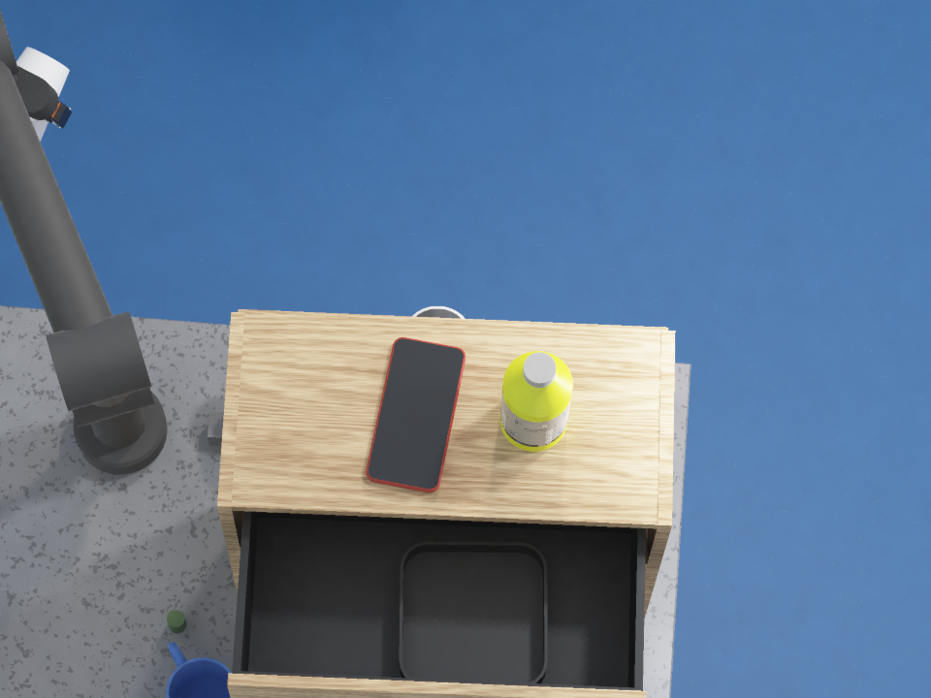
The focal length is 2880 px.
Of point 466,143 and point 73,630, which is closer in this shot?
point 73,630

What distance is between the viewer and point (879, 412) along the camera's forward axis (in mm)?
4340

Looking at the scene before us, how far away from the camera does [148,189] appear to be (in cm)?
444.4

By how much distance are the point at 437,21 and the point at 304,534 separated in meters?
1.82

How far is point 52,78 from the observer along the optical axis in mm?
3350

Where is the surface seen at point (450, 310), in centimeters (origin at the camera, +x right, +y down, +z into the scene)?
(-1.7, -4.4, 330.7)

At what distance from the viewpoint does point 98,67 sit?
451.3cm

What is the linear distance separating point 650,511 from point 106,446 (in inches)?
32.51

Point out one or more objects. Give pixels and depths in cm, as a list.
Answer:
- cap (176, 621): 325.6 cm
- mug (197, 677): 325.1 cm

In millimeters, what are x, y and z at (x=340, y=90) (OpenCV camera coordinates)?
(-195, -404, 4506)

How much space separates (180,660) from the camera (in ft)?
10.48

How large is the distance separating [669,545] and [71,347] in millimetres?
791

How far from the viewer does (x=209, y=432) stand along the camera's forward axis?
10.925 feet

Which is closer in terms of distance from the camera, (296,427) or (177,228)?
(296,427)

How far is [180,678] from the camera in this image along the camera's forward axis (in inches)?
126.49

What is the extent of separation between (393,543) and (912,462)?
1.62 meters

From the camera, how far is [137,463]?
3318 mm

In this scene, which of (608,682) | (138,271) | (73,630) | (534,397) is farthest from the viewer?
(138,271)
